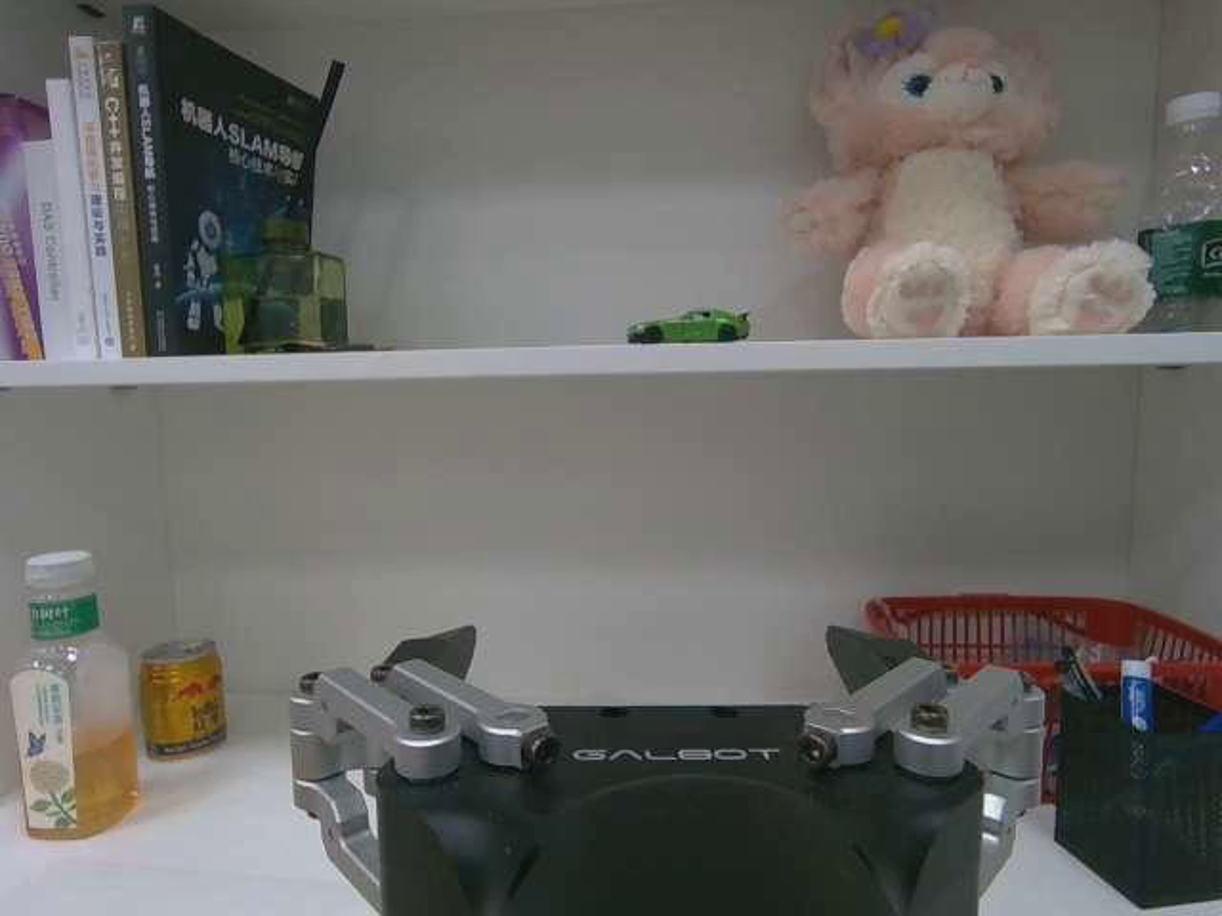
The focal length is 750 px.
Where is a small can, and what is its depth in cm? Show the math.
Position in the image: (184, 697)
Endpoints: (177, 641), (185, 752)
Apparent size = sqrt((185 - 177)^2 + (752 - 641)^2) = 111 px
Real size: about 9.6 cm
Distance from the camera = focal length * real size / apparent size = 750 * 9.6 / 111 = 64.9 cm
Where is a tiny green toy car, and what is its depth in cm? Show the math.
Position in the image: (688, 325)
Endpoints: (628, 328), (749, 325)
Apparent size = sqrt((749 - 628)^2 + (328 - 325)^2) = 121 px
Real size: about 8.1 cm
Distance from the camera = focal length * real size / apparent size = 750 * 8.1 / 121 = 50.2 cm
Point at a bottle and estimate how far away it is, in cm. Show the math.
Position in the image: (67, 697)
Endpoints: (55, 552), (87, 836)
Apparent size = sqrt((87 - 55)^2 + (836 - 552)^2) = 286 px
Real size: about 20.8 cm
Distance from the camera = focal length * real size / apparent size = 750 * 20.8 / 286 = 54.5 cm
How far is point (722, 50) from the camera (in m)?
0.679
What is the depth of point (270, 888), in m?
0.487
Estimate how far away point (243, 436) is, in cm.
76.9
